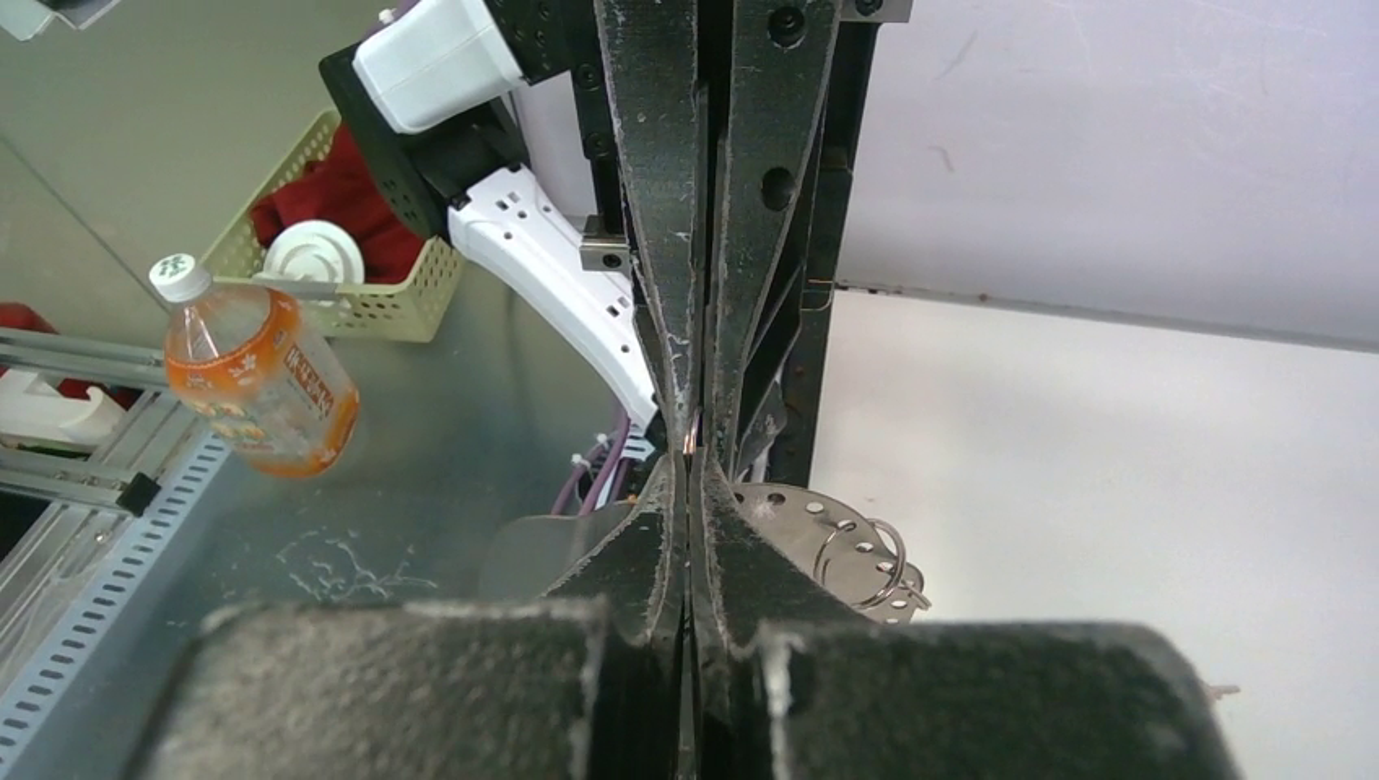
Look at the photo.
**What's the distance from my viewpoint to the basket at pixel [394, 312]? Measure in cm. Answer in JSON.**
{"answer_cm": 63.7}

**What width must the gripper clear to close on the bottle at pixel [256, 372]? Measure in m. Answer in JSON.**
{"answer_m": 0.098}

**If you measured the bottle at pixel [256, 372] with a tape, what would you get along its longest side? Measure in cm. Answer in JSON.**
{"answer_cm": 19.1}

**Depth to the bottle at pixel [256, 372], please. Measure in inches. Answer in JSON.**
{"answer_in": 19.2}

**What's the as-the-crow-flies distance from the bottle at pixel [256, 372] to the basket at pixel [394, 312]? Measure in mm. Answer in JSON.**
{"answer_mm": 163}

